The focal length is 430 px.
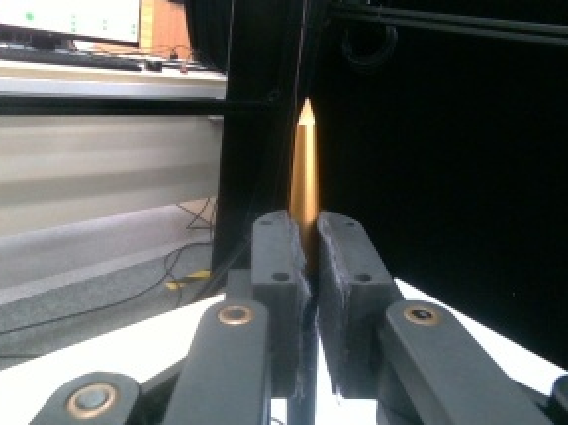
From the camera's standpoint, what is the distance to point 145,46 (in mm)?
1843

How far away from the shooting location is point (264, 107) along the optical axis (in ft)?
4.051

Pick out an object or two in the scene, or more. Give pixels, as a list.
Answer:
- pencil [301,172]

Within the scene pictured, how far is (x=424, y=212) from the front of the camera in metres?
1.167

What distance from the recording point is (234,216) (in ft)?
4.533

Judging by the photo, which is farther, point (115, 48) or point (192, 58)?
point (192, 58)

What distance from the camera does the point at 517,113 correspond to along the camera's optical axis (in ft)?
3.233

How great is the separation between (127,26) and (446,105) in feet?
3.748

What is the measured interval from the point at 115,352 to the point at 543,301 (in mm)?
984

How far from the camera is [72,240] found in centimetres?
171.3

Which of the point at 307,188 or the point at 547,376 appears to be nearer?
the point at 307,188

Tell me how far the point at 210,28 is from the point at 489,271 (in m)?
1.465

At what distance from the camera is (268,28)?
1174mm

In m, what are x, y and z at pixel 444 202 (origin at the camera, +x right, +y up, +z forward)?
(0.412, 0.025, 1.127)

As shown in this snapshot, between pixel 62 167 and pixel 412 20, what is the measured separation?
1060 mm

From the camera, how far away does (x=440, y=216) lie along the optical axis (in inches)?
44.91

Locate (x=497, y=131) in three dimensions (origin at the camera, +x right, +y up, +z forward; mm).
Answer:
(493, 187, 1018)

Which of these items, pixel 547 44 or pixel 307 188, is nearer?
pixel 307 188
